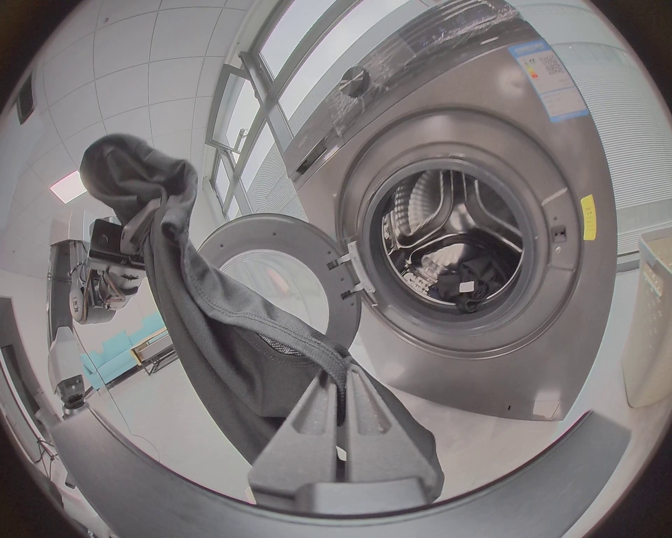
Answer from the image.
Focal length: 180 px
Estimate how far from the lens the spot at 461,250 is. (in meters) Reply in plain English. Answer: About 0.503 meters.
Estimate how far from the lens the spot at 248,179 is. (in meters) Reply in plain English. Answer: About 2.280 meters.
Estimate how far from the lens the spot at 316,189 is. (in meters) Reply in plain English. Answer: About 0.416 meters.
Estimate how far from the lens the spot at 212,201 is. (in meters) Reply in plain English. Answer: About 3.314 meters.
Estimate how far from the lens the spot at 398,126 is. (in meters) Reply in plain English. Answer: About 0.233 meters.
